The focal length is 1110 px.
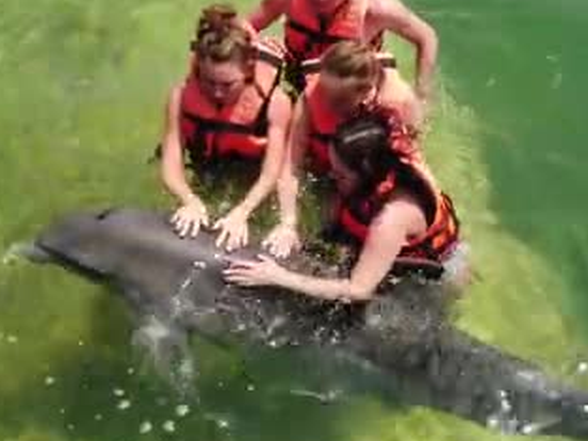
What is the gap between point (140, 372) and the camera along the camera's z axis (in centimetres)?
702

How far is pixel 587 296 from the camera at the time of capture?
759cm

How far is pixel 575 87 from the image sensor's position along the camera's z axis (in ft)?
29.5

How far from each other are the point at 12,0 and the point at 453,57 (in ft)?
13.0

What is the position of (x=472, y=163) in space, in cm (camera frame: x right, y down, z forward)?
(136, -44, 843)

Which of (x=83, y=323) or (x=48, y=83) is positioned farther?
(x=48, y=83)

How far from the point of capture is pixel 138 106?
8895 millimetres

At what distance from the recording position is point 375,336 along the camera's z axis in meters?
6.41

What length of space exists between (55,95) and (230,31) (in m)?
3.24

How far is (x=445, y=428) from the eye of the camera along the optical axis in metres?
6.77

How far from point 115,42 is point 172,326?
3.75 meters

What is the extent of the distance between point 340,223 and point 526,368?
4.55 ft

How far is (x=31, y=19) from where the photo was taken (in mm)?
9853

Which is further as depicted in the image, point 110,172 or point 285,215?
point 110,172

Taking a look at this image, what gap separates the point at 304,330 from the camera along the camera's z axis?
6.45 meters

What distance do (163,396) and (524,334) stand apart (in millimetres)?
2376

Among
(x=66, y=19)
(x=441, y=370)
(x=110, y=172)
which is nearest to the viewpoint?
(x=441, y=370)

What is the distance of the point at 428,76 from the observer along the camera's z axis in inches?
305

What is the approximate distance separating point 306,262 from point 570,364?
1.97m

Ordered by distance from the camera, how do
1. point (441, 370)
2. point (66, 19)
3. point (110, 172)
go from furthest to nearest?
point (66, 19) > point (110, 172) > point (441, 370)

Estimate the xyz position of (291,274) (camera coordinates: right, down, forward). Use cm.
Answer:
(-1, 30, 617)

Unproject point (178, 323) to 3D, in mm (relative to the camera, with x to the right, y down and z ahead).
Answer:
(-670, 596, 6548)
